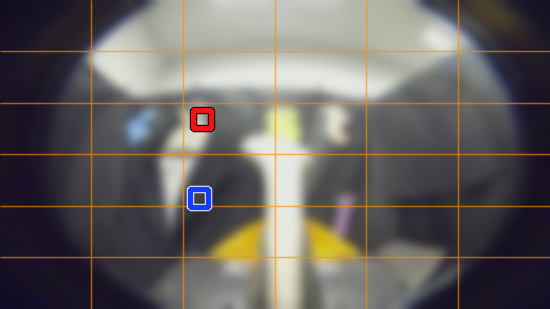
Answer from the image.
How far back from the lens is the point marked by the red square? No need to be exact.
36 cm

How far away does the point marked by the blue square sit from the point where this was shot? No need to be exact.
25 cm

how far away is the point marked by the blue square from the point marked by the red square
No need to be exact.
22 cm

